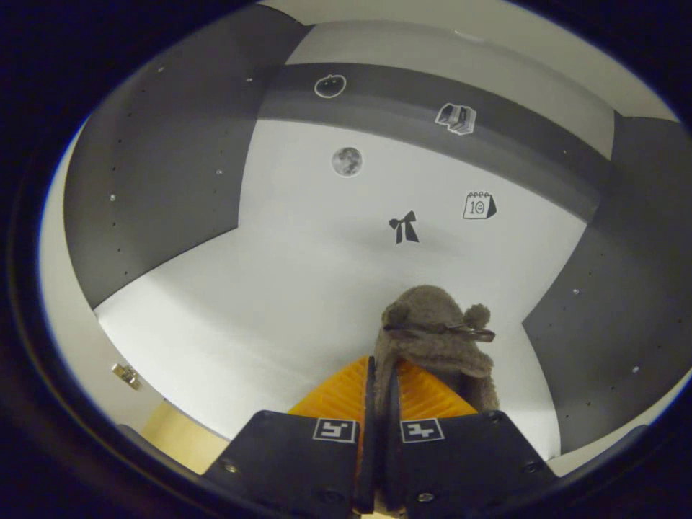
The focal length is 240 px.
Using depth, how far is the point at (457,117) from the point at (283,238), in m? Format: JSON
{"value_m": 0.291}
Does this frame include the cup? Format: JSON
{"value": false}
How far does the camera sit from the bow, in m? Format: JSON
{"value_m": 0.260}
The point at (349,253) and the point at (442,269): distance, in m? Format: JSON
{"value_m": 0.125}
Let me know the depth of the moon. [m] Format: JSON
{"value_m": 0.251}
